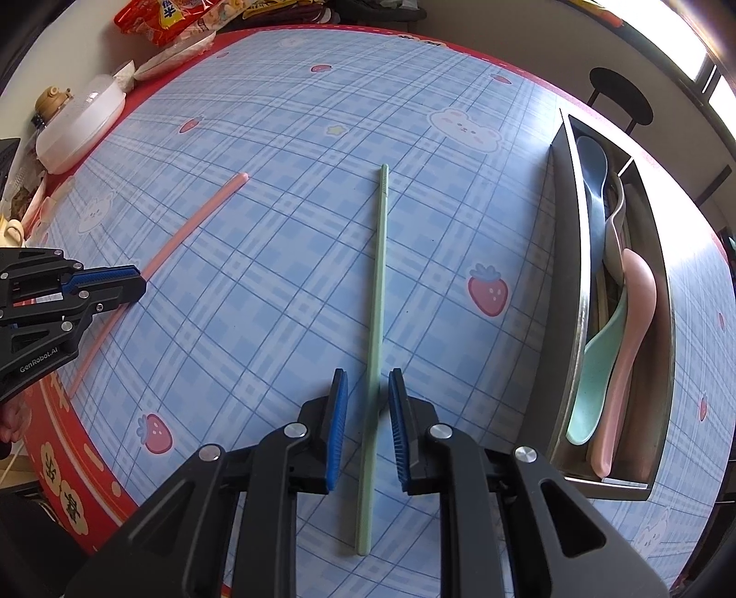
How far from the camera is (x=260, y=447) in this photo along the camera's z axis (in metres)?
0.069

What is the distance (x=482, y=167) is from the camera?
17.9 centimetres

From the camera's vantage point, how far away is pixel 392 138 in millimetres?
188

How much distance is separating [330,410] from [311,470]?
0.027 metres

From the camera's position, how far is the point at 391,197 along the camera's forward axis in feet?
0.549

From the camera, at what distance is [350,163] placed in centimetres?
17.8

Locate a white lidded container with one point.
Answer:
[78,124]

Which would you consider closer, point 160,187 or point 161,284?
point 161,284

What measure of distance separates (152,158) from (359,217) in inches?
9.51

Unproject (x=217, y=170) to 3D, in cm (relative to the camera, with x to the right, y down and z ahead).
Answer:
(-11.6, -10.6, 18.2)

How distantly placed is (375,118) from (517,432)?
0.244 meters

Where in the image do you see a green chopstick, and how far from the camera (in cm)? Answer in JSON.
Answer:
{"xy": [378, 276], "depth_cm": 14.6}

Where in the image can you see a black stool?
[621,99]

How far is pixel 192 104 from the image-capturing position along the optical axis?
0.764 feet

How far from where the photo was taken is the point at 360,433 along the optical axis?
12.3 cm

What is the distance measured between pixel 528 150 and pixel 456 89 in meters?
0.109

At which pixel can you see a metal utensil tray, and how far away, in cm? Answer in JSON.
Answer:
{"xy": [568, 285], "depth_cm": 11.9}

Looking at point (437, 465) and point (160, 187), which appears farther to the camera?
point (160, 187)

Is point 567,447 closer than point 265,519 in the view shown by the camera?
No

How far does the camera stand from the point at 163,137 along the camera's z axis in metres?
0.211

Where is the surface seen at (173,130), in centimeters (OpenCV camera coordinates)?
(-21.3, -19.4, 21.4)
